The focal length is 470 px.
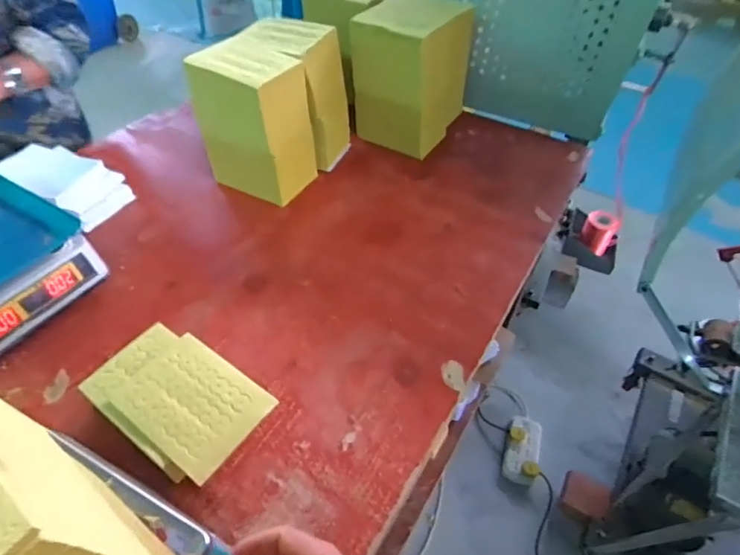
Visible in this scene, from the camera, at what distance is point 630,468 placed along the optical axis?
1.228 m

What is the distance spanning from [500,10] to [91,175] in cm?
86.5

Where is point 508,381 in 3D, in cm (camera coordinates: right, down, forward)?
(54.0, 40.4, 183.3)

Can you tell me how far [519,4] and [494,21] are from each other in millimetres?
57

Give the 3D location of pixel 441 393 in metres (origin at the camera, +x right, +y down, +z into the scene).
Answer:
(0.094, 0.154, 0.623)

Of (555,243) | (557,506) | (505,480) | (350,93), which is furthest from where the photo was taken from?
(555,243)

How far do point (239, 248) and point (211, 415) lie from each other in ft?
1.082

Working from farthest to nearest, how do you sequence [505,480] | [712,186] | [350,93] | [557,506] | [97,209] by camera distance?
1. [505,480]
2. [557,506]
3. [350,93]
4. [97,209]
5. [712,186]

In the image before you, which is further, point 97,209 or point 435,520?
point 435,520

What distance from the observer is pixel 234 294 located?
28.55 inches

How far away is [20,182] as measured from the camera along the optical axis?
2.454 ft

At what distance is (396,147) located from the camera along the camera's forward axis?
0.983 m

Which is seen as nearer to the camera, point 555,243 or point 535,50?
point 535,50

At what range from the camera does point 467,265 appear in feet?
2.547

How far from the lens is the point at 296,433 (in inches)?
22.80

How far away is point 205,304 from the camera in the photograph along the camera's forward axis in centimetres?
70.7

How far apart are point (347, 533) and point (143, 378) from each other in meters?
0.291

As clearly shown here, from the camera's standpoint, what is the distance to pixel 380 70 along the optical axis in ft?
2.954

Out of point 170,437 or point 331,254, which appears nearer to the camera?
point 170,437

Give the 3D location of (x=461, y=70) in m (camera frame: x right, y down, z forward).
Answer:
(0.194, -0.441, 1.002)

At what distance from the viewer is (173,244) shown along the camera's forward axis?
0.784 metres

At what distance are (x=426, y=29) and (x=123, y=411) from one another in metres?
0.749

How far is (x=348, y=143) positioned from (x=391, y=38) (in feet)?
0.725
